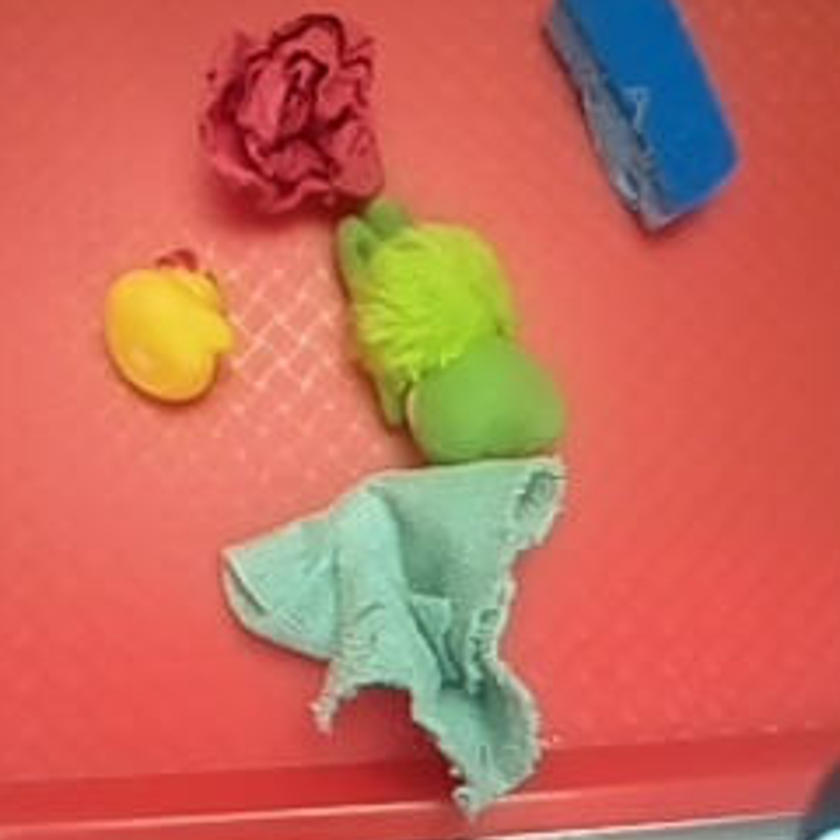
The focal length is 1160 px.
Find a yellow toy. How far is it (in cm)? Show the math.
Pixel: (166, 327)
Edges: (168, 271), (168, 404)
Apparent size = 404 − 271 = 133 px
Actual size ≈ 3.2 cm
Distance from the camera = focal length × actual size ÷ apparent size = 1160 × 3.2 ÷ 133 = 27.9 cm
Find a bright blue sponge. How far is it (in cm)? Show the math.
Pixel: (642, 85)
Edges: (584, 113), (700, 64)
Apparent size = √((700 − 584)² + (113 − 64)²) = 126 px
Actual size ≈ 3.2 cm
Distance from the camera = focal length × actual size ÷ apparent size = 1160 × 3.2 ÷ 126 = 29.5 cm
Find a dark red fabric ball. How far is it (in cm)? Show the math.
Pixel: (288, 106)
Edges: (281, 24), (297, 216)
Apparent size = √((297 − 281)² + (216 − 24)²) = 193 px
Actual size ≈ 4.5 cm
Distance from the camera = focal length × actual size ÷ apparent size = 1160 × 4.5 ÷ 193 = 27.0 cm
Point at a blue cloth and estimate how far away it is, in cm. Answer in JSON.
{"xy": [400, 593], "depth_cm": 26.9}
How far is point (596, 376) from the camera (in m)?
0.306
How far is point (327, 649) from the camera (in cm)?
27.8
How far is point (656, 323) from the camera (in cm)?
30.9
